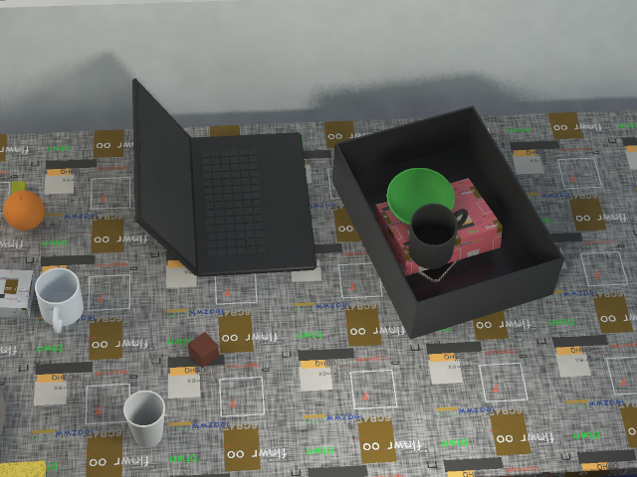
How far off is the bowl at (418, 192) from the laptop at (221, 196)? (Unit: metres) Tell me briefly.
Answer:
Measured in 3D, the distance from the laptop at (221, 196) to the bowl at (418, 192) is 0.39 metres.
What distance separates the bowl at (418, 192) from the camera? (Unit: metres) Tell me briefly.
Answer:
The camera sees the bowl at (418, 192) at a depth of 2.55 metres.
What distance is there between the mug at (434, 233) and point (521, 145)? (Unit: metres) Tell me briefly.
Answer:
The mug at (434, 233) and point (521, 145) are 0.39 metres apart.
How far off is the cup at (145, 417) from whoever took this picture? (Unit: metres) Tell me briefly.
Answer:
Measured from the camera, the cup at (145, 417) is 2.31 metres away.
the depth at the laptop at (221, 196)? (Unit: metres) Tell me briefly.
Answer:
Measured from the camera, the laptop at (221, 196) is 2.62 metres away.
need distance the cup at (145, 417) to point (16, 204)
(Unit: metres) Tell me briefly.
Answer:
The Euclidean distance from the cup at (145, 417) to point (16, 204) measures 0.51 metres.
